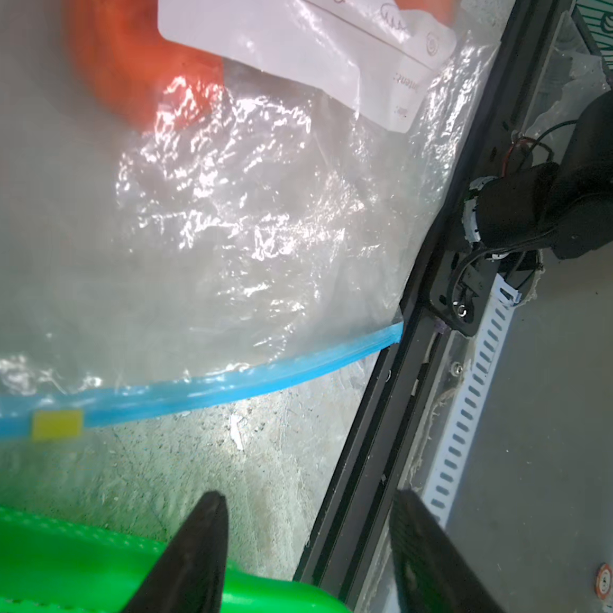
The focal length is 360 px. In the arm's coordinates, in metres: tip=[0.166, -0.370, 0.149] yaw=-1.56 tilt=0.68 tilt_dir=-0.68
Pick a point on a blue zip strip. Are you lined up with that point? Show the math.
Blue zip strip: pixel (191, 387)
Spot straight below the gripper: (208, 398)
Offset right in the picture ≈ -0.009 m
Offset up in the picture ≈ 0.006 m
Picture right, in the arm's axes = (cos(yaw), sin(yaw)) = (cos(-1.56), sin(-1.56)) = (0.011, -1.000)
Picture up, in the arm's axes = (-sin(yaw), cos(yaw)) = (1.000, 0.011)
Move = offset right × picture right + offset up × picture up = -0.009 × (0.011, -1.000) + 0.006 × (1.000, 0.011) = (0.006, 0.009) m
New position = tip + move = (0.166, -0.370) + (0.006, 0.009) = (0.172, -0.361) m
Distance to move = √(0.006² + 0.009²) = 0.011 m
Lined up (within 0.02 m)? 0.011 < 0.02, so yes
